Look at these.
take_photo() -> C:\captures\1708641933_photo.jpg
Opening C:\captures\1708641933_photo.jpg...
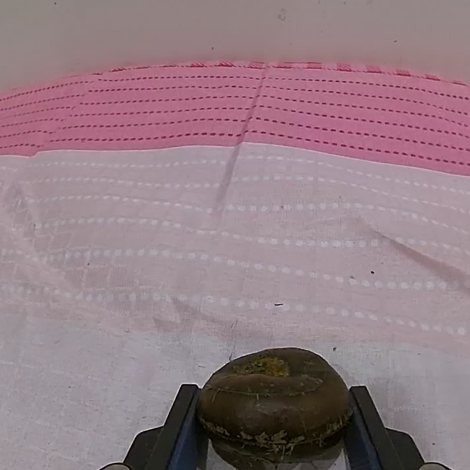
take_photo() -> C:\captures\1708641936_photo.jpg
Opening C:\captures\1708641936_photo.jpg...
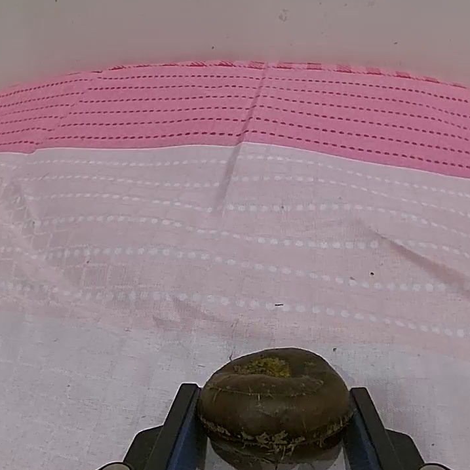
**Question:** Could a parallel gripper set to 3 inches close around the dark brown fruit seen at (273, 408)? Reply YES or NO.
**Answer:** YES

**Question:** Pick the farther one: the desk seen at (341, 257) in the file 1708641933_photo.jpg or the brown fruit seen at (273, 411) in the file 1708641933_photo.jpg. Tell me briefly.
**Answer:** The desk, by depth.

